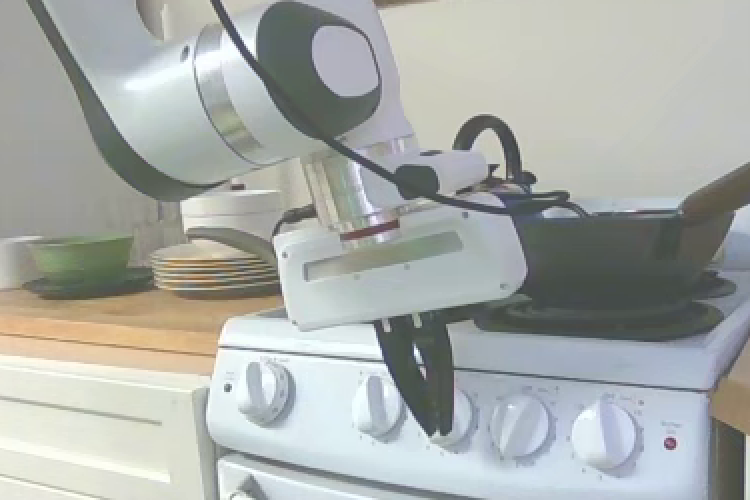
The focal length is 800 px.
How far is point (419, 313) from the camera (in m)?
0.589
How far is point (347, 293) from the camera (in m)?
0.604
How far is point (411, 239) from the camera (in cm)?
57.1
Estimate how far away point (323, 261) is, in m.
0.610
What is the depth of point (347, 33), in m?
0.493
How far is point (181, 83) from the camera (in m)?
0.471
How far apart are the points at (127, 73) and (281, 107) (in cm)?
11.3
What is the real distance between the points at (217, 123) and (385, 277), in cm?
17.3
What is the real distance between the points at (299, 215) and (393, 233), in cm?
9.7
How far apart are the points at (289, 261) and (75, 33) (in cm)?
22.1
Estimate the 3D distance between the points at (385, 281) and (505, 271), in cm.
9.8
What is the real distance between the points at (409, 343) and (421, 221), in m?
0.107
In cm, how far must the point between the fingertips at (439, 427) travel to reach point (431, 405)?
2.5
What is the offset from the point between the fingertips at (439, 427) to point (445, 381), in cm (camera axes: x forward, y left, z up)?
-1.2, -0.5, 3.8
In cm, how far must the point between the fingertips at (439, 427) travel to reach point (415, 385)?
4.1
